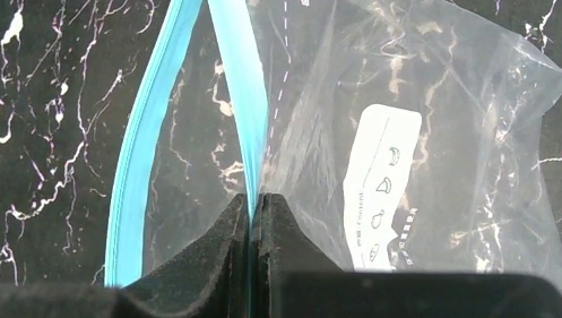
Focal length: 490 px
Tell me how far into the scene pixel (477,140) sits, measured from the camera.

Around 12.9 inches.

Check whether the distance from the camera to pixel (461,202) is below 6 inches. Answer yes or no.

no

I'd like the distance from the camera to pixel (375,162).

Around 13.2 inches.

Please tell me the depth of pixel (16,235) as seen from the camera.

Roughly 14.6 inches.

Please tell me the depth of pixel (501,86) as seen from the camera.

Roughly 13.0 inches from the viewpoint.

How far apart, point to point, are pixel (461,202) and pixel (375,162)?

I'd say 2.5 inches.

